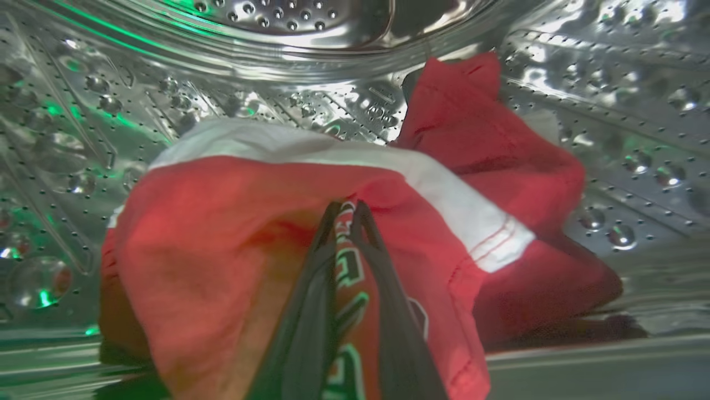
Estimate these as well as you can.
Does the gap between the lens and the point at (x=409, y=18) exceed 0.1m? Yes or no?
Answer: Yes
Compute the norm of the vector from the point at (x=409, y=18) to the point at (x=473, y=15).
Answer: 2.4in
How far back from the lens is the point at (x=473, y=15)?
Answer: 10.0in
